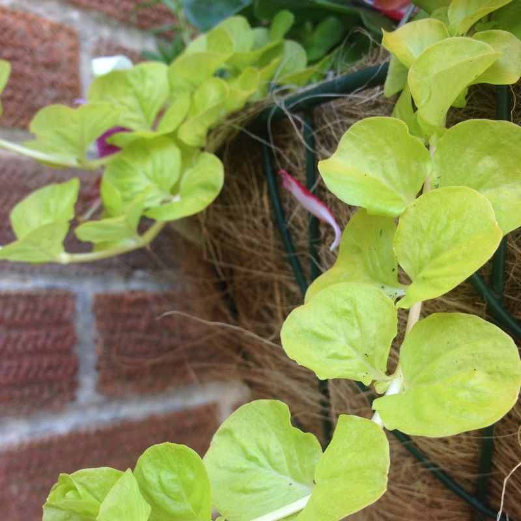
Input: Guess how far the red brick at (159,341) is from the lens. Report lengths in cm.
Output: 58.4 cm.
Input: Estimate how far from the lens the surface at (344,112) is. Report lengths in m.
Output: 0.402 m.
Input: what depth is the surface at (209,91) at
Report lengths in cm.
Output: 43.5 cm.
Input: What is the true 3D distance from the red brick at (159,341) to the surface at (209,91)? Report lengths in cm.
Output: 22.3 cm.
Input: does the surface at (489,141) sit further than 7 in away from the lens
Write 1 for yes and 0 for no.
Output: 1
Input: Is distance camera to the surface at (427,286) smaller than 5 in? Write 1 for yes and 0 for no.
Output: 0
